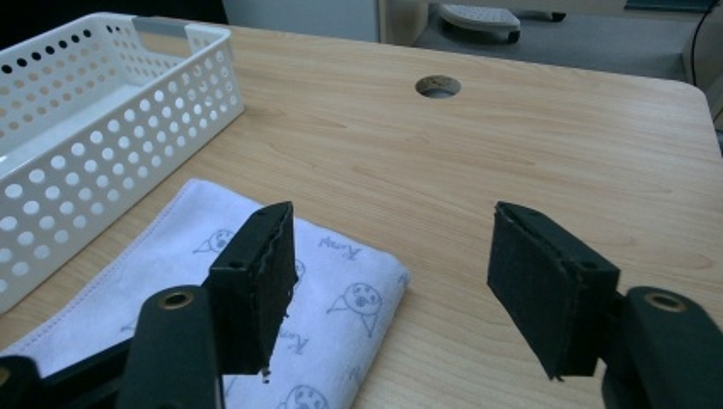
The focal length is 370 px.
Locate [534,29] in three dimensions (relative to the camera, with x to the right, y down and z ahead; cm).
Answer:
(83.8, -84.1, 177.5)

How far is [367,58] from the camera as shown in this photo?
0.47m

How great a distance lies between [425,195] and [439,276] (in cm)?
7.5

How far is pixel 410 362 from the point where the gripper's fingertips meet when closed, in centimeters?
12.6

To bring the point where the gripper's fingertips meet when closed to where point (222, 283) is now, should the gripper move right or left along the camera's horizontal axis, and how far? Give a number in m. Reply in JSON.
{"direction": "left", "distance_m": 0.034}

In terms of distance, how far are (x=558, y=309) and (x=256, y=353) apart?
59 mm

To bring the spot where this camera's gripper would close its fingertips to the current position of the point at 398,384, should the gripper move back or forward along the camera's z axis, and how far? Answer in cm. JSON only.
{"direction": "forward", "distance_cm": 8.7}

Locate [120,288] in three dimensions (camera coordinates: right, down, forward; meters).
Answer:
(-0.146, 0.052, 0.224)

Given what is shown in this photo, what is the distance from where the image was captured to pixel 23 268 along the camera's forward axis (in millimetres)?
248

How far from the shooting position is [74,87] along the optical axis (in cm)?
41.7

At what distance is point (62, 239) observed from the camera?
26.5 centimetres

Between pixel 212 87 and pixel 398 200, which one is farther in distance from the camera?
pixel 212 87

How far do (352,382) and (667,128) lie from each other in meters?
0.35

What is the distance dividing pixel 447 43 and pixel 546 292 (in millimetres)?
1885

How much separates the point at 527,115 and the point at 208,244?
1.006 ft

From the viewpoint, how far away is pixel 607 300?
0.218ft

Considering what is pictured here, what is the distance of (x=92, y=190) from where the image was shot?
27.3 centimetres

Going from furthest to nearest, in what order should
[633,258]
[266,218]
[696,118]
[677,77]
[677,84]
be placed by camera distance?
1. [677,77]
2. [677,84]
3. [696,118]
4. [633,258]
5. [266,218]

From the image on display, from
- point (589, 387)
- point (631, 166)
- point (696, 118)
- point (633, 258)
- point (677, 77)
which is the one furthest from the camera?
point (677, 77)

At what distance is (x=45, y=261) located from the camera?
0.851 feet

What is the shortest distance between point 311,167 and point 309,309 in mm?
154

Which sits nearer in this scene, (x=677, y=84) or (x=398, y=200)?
(x=398, y=200)

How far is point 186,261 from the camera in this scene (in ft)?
0.77

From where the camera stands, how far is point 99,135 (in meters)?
0.26

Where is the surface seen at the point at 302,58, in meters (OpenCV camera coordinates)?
(-0.076, -0.189, 0.481)

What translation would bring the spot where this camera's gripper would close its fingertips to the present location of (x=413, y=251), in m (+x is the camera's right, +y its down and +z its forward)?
(0.028, 0.026, 0.146)

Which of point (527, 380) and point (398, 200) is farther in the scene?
point (398, 200)
